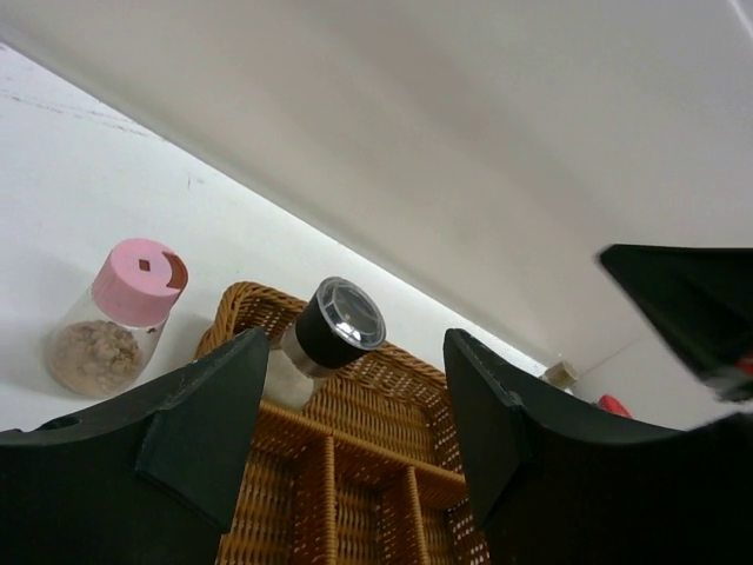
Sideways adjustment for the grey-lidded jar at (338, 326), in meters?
0.015 m left.
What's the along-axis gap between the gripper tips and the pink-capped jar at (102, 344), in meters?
Looks like 0.072 m.
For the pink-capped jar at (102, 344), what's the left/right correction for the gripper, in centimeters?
Probably 16.1 cm left.
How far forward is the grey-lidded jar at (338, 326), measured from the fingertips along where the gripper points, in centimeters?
9.5 cm.
